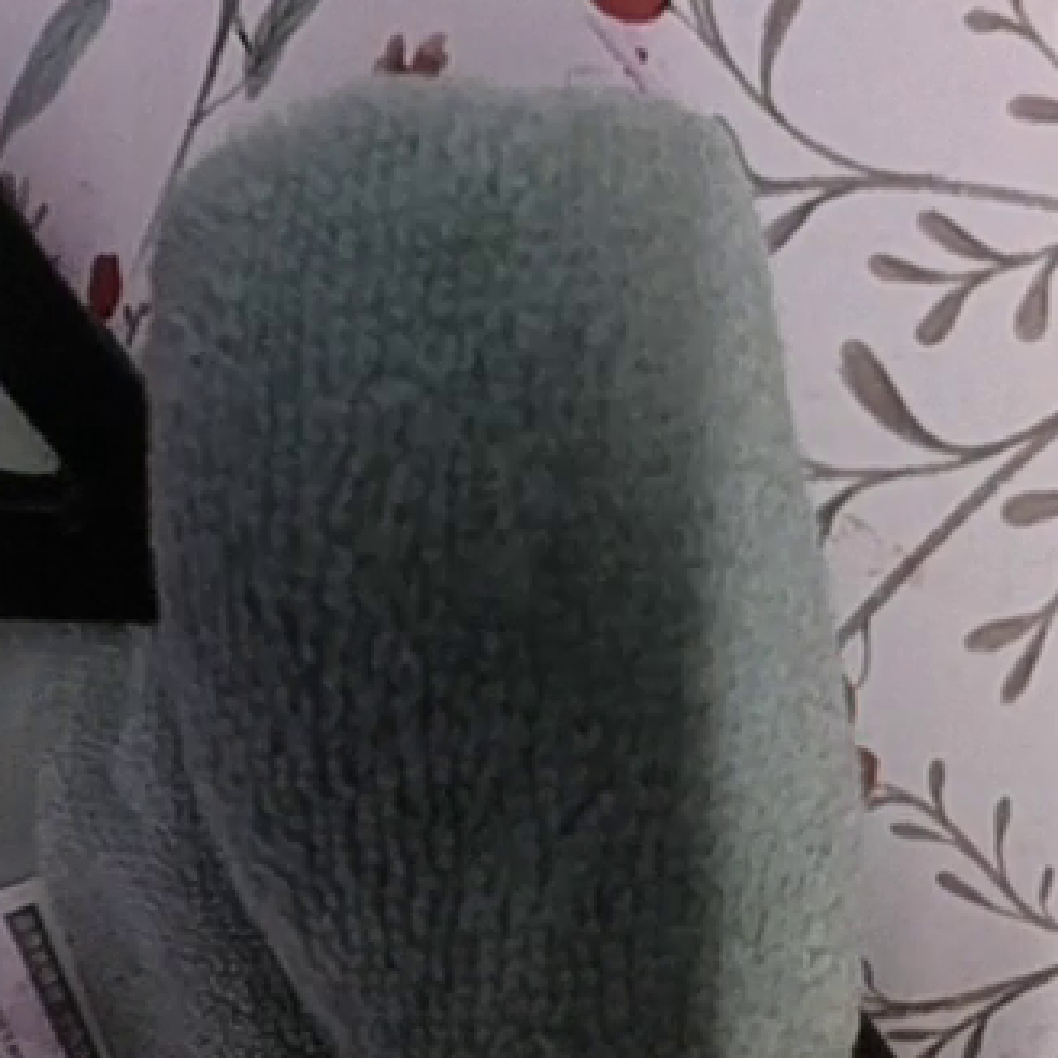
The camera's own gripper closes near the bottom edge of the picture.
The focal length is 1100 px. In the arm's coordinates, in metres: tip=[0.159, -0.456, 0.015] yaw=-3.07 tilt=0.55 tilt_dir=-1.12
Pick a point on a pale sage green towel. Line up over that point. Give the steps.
Pale sage green towel: pixel (498, 675)
Where the gripper would land: (616, 1018)
Gap right in the image: about 0.002 m
Gap up in the image: about 0.037 m
Image right, in the arm's axes = (cos(yaw), sin(yaw)) = (cos(-3.07), sin(-3.07)) = (-0.997, -0.072)
Image up, in the arm's axes = (-sin(yaw), cos(yaw)) = (0.072, -0.997)
Move = gap right * image right + gap up * image up = 0.002 * (-0.997, -0.072) + 0.037 * (0.072, -0.997) = (0.001, -0.037) m
New position = tip + move = (0.159, -0.456) + (0.001, -0.037) = (0.160, -0.493) m
Distance to move = sqrt(0.001^2 + (-0.037)^2) = 0.037 m
Lined up before the move (within 0.02 m)? 0.037 >= 0.02, so no
